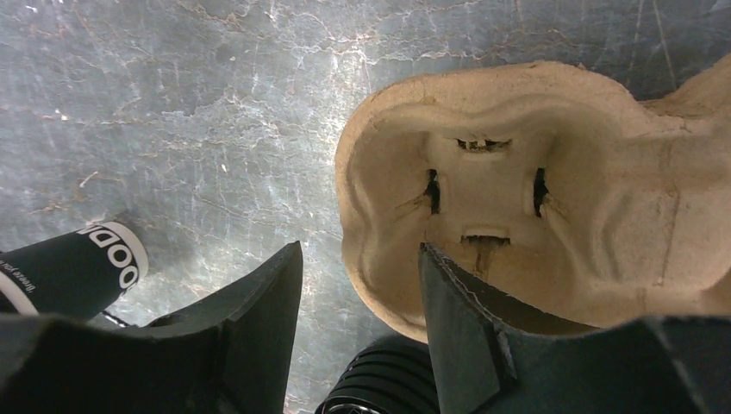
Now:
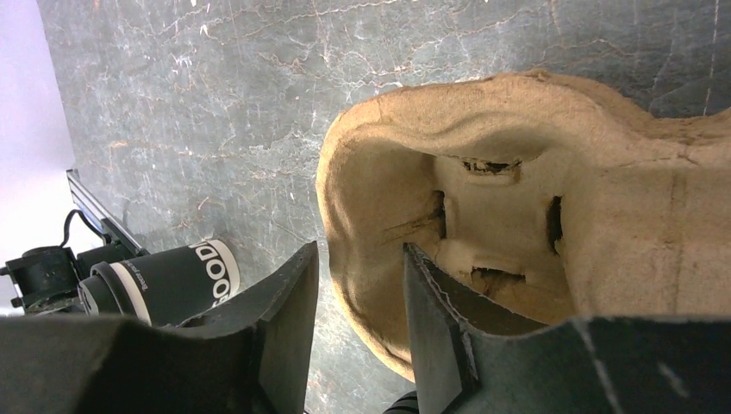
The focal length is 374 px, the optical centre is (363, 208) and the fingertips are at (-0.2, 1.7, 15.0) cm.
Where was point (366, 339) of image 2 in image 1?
[381, 312]
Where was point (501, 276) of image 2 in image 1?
[488, 240]
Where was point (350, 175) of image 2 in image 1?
[369, 155]
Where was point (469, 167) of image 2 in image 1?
[464, 146]
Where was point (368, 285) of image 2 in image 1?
[380, 261]
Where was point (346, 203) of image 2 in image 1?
[365, 183]
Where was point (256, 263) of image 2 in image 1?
[173, 244]
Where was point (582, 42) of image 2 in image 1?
[539, 30]
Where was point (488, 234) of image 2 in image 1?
[479, 205]
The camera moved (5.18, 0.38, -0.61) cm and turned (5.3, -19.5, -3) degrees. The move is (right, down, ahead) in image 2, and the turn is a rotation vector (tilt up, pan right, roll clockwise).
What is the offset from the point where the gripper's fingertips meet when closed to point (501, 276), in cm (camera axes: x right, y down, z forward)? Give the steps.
Match in image 1: (488, 240)
Lens distortion: small
Corrected for the turn = (488, 240) rotated by (-5.3, 19.5, 3) degrees = (655, 298)
Shift in x = 655 - 501 = 154 px
Pixels from centre = 655 - 363 = 292 px
Depth = (focal length * move right - pixels from centre * move ahead) / shift = (374 * 5.18 - 292 * (-0.61)) / 154 = (1937.32 - (-178.12)) / 154 = 2115.44 / 154 = 13.7 cm
Right of the camera = (x - centre x) * depth / focal length = (501 - 363) * 13.7 / 374 = 5.1 cm
Down from the camera = (y - centre y) * depth / focal length = (276 - 208) * 13.7 / 374 = 2.5 cm
From the fingertips = (right, down, depth) - fingertips = (5.1, 2.5, 13.7) - (-0.2, 1.7, 15.0) = (5.3, 0.8, -1.3) cm
Is that point where the fingertips would close? no
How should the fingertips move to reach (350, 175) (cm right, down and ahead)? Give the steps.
Match in image 1: (369, 155)
Lens distortion: small
Corrected for the turn = (369, 155) rotated by (-5.3, 19.5, 3) degrees = (504, 192)
Shift in x = 504 - 350 = 154 px
Pixels from centre = 504 - 363 = 141 px
Depth = (focal length * move right - pixels from centre * move ahead) / shift = (374 * 5.18 - 141 * (-0.61)) / 154 = (1937.32 - (-86.01)) / 154 = 2023.33 / 154 = 13.1 cm
Right of the camera = (x - centre x) * depth / focal length = (350 - 363) * 13.1 / 374 = -0.5 cm
Down from the camera = (y - centre y) * depth / focal length = (175 - 208) * 13.1 / 374 = -1.2 cm
From the fingertips = (right, down, depth) - fingertips = (-0.5, -1.2, 13.1) - (-0.2, 1.7, 15.0) = (-0.3, -2.9, -1.9) cm
Is that point where the fingertips would close? no
